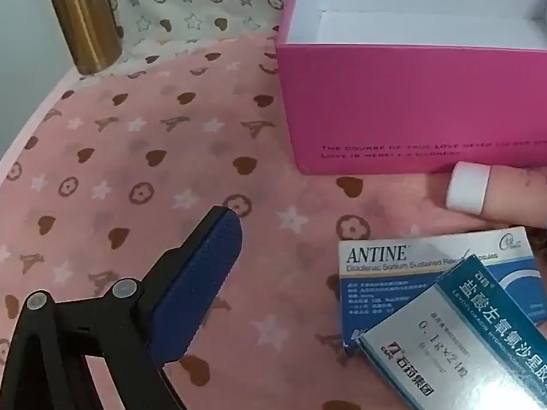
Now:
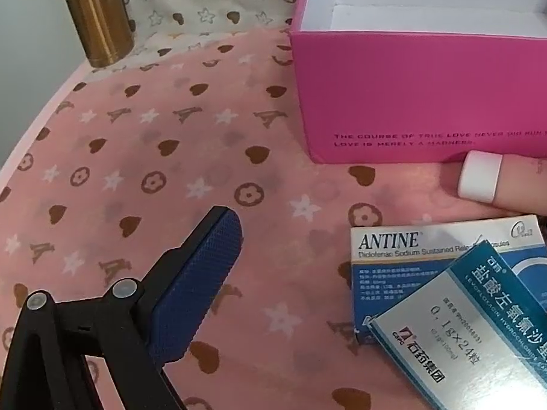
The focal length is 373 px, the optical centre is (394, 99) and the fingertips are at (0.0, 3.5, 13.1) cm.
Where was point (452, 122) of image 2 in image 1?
[440, 133]
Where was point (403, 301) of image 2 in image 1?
[391, 316]
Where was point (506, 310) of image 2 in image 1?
[494, 324]
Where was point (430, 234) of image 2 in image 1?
[418, 247]
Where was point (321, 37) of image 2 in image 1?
[308, 49]
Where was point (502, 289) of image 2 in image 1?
[489, 304]
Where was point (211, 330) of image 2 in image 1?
[202, 343]
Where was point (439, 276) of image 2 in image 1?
[427, 291]
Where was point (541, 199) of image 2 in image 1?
[530, 210]
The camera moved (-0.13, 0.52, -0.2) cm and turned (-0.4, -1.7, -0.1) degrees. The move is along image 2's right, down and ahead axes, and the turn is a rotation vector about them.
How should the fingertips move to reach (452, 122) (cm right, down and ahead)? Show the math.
Match in image 1: (440, 133)
Lens distortion: small
With the camera's turn undone = (440, 133) rotated by (0.4, 1.7, 0.1) degrees = (451, 131)
Shift in y = 131 − 122 = 9 px, too small to triangulate
Estimated depth ≈ 23.2 cm
Right of the camera = (x − centre x) × depth ÷ focal length = (452 − 394) × 23.2 ÷ 373 = 3.6 cm
Down from the camera = (y − centre y) × depth ÷ focal length = (122 − 99) × 23.2 ÷ 373 = 1.4 cm
From the fingertips = (right, down, depth) − fingertips = (3.6, 1.4, 23.2) − (0.0, 3.5, 13.1) = (3.6, -2.1, 10.1) cm
Would the fingertips close on that exact spot? no
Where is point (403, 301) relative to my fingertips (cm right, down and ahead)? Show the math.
Match in image 1: (391, 316)
Lens distortion: too large to triangulate
Estimated depth ≈ 14.3 cm
Right of the camera ≈ 0.4 cm
Down from the camera ≈ 8.7 cm
From the fingertips = (right, down, depth) − fingertips = (0.4, 8.7, 14.3) − (0.0, 3.5, 13.1) = (0.4, 5.2, 1.2) cm
Would the fingertips close on that exact spot? no
